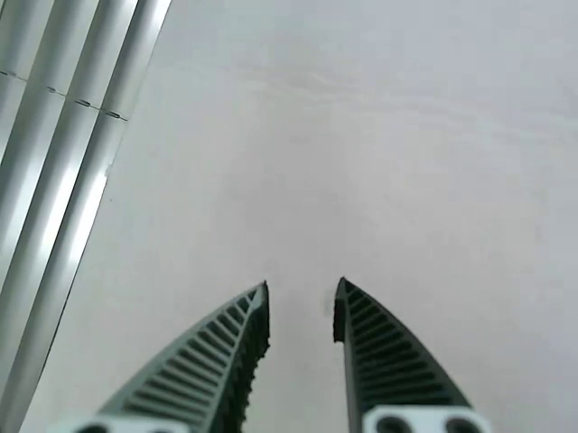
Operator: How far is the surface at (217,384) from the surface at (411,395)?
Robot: 40 millimetres
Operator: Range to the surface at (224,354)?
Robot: 94 millimetres
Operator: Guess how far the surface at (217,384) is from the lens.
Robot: 87 millimetres
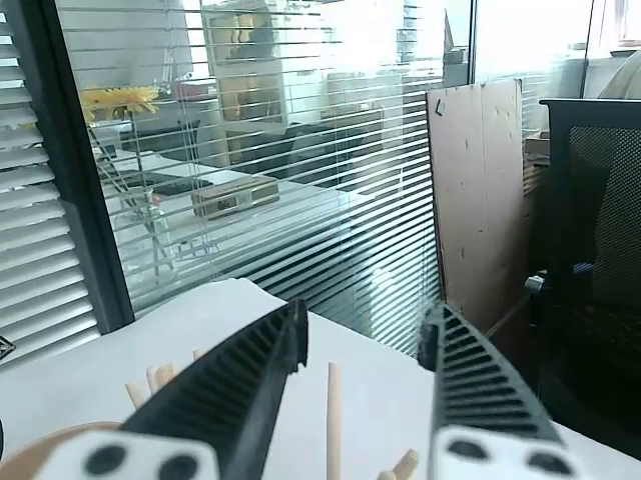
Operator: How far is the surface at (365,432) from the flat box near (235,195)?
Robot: 440 millimetres
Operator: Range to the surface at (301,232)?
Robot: 842 millimetres
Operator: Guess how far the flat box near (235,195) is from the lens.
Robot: 737 millimetres
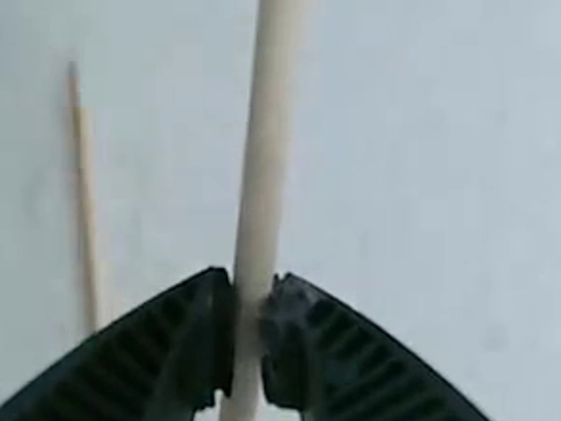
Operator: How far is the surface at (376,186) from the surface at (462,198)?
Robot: 30 millimetres
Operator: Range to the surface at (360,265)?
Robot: 285 millimetres
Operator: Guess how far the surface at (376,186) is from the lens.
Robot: 288 millimetres
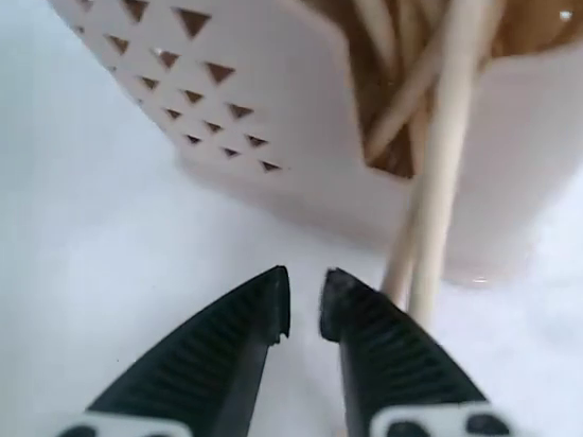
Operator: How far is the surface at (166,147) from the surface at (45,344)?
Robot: 95 millimetres
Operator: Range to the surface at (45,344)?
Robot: 197 millimetres
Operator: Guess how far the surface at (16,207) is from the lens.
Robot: 223 millimetres
